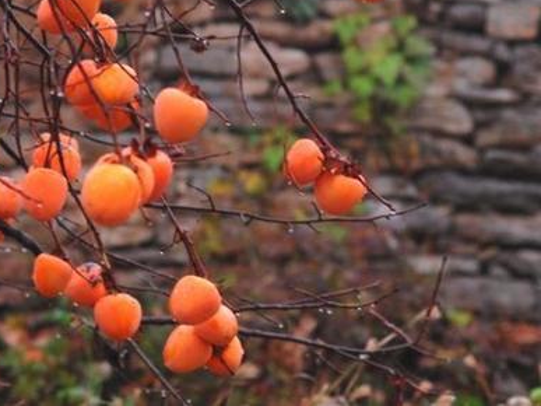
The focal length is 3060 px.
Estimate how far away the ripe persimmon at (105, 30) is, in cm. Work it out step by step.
Edges: (95, 14), (117, 44)
True span ≈ 3.6 cm
Span in the image = √((117 - 95)² + (44 - 14)²) = 37 px
Depth = focal length × true span / span in the image = 3060 × 3.6 / 37 = 297.7 cm
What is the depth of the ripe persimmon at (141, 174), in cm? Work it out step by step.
Edges: (106, 154), (150, 199)
True span ≈ 5.7 cm
Span in the image = √((150 - 106)² + (199 - 154)²) = 63 px
Depth = focal length × true span / span in the image = 3060 × 5.7 / 63 = 276.9 cm
